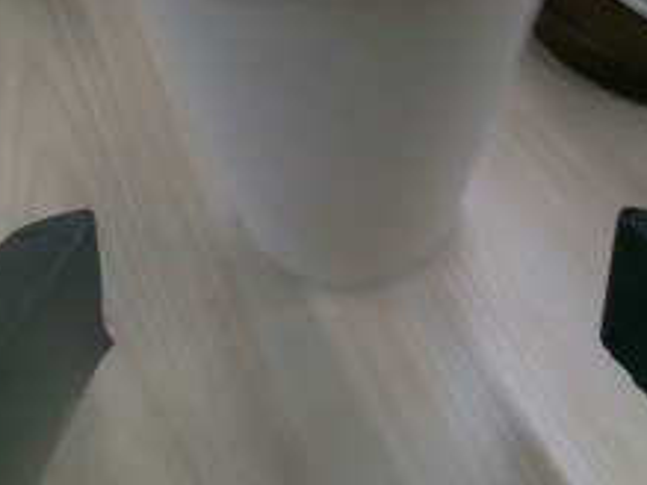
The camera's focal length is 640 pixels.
**Tell me how far it is between the single cup at column 341, row 72 and the point at column 391, row 226. No need to be exact.**
I'd say 48 mm.

**From the camera's point of view, which is nearer: the point at column 240, row 303 or the single cup at column 341, row 72?**
The single cup at column 341, row 72 is nearer.

**i need the depth for the point at column 565, row 235
No need to be exact.**
Close to 152 mm.

**Find the depth of the point at column 550, row 412. No need to be exact.**
Maybe 132 mm.

**Checking: how far is the point at column 344, row 391 from the point at column 580, row 241? No need to be exact.**
Estimated: 65 mm.

